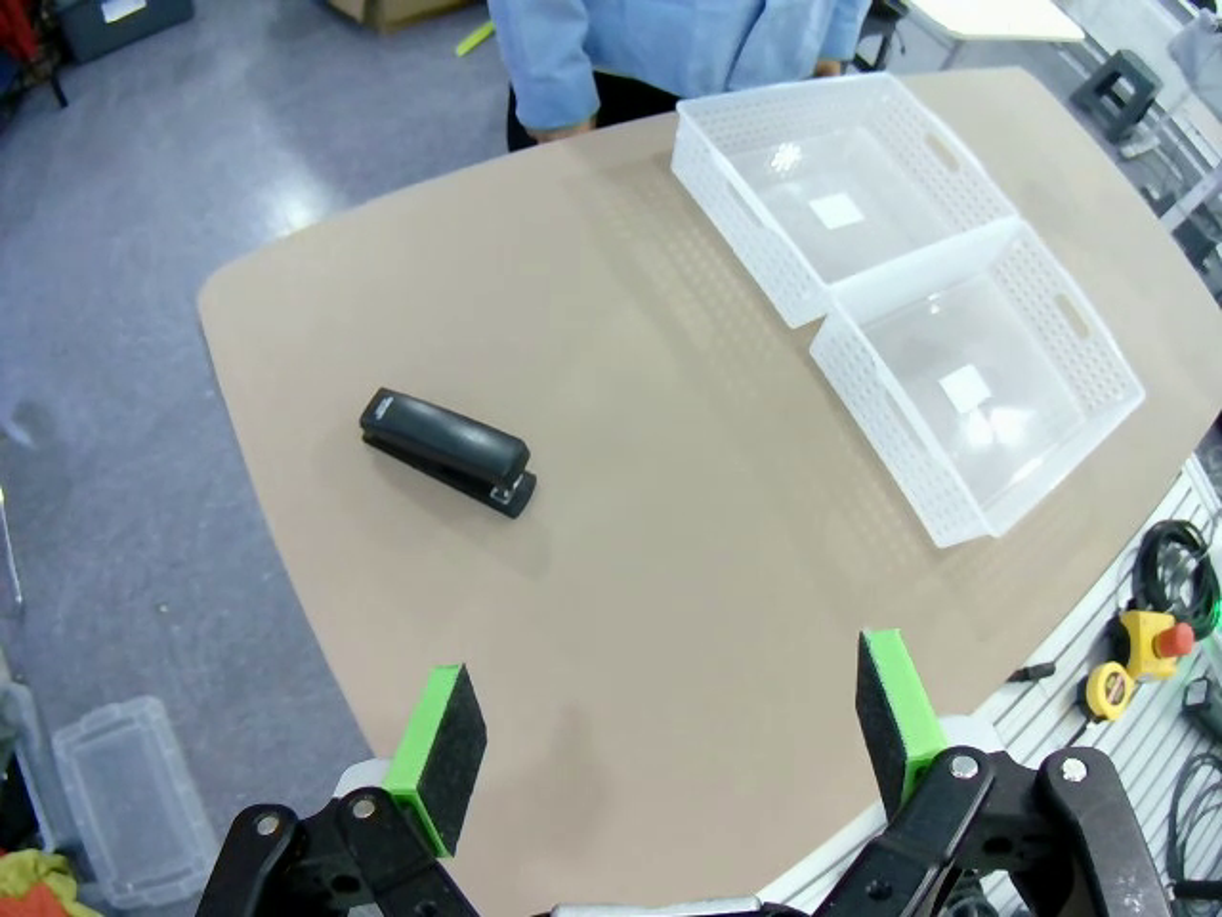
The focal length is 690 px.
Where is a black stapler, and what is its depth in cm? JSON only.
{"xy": [443, 444], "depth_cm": 40.7}
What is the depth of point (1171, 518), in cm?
73.9
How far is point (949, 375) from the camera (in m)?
0.565
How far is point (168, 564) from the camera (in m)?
1.250
